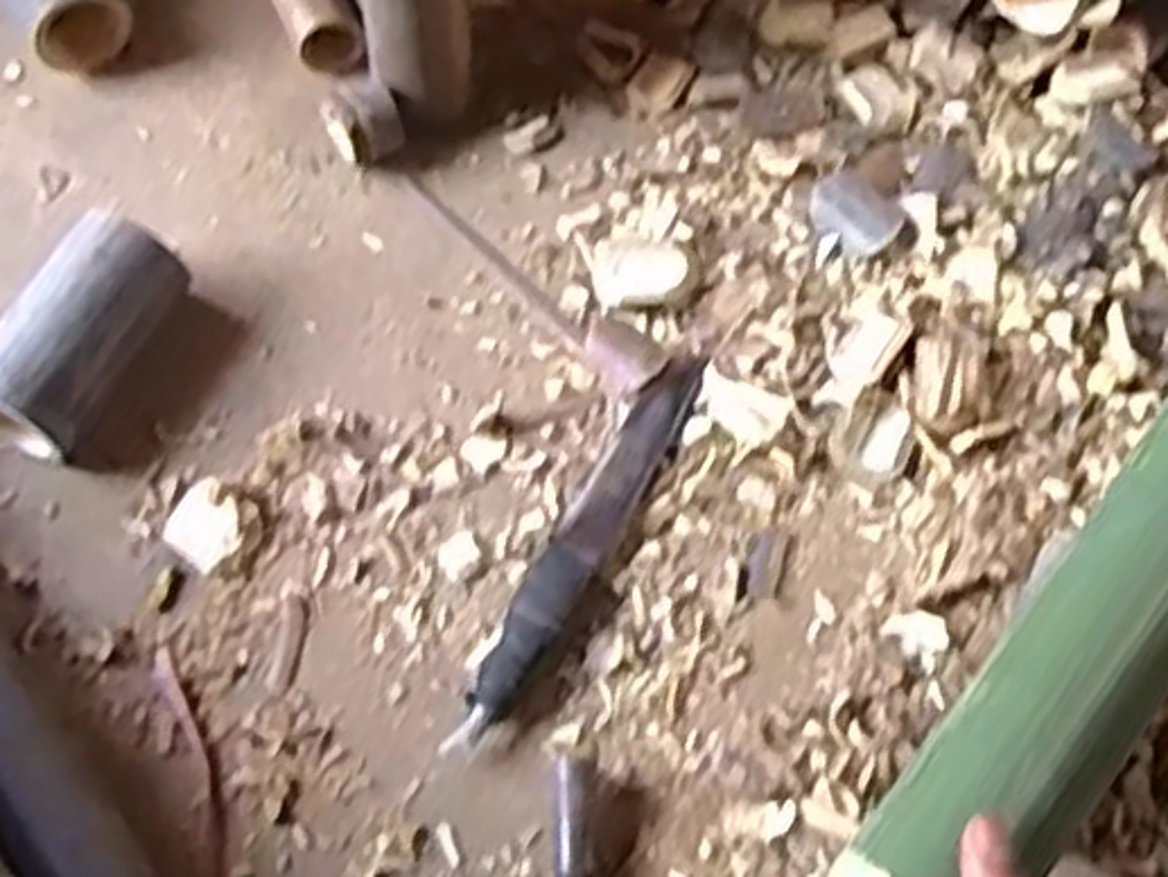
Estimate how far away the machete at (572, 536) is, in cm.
80.0
